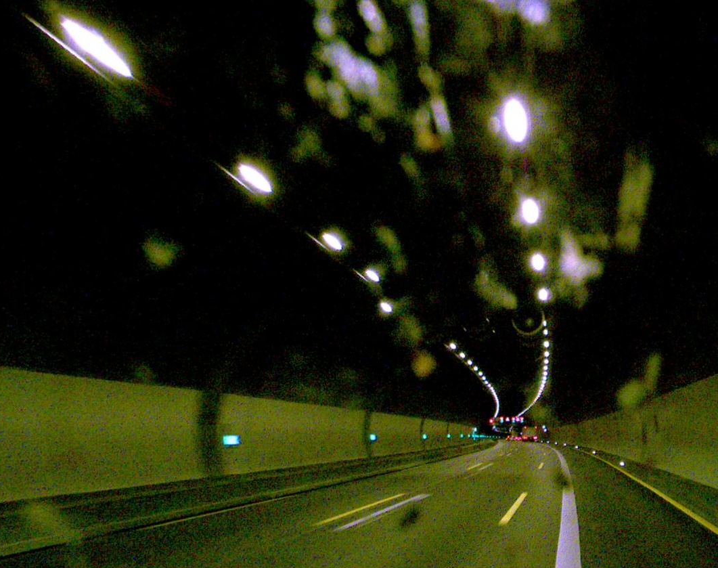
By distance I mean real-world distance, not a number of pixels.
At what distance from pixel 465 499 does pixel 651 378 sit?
1354 centimetres

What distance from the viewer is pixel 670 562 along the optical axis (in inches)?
251

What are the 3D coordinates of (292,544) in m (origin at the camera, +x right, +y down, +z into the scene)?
(-0.93, 3.65, 9.65)

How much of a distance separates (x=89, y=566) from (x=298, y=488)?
973cm

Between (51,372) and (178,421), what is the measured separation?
18.7 ft

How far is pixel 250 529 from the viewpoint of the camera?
1176 centimetres

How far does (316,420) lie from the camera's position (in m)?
35.4

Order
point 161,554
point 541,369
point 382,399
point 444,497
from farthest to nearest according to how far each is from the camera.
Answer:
point 541,369 > point 382,399 > point 444,497 > point 161,554

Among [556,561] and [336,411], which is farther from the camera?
[336,411]

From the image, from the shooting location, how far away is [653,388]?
81.9ft

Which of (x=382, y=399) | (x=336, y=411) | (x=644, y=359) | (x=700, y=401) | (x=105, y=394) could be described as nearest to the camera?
(x=700, y=401)

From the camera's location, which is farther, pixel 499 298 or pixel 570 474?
pixel 499 298

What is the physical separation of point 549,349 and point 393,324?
15.1 m

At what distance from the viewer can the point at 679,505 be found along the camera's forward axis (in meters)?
11.4

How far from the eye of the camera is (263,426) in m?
29.7

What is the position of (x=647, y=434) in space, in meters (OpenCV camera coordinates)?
(13.60, 6.71, 28.74)

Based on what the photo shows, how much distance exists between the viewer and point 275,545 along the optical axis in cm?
957

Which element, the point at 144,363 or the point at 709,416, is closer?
the point at 709,416

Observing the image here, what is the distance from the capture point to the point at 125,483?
817 inches

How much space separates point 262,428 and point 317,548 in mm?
20845

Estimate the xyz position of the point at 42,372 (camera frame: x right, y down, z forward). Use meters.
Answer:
(-7.08, 2.29, 18.63)

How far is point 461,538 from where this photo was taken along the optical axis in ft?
29.8

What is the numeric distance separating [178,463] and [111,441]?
3.07 metres
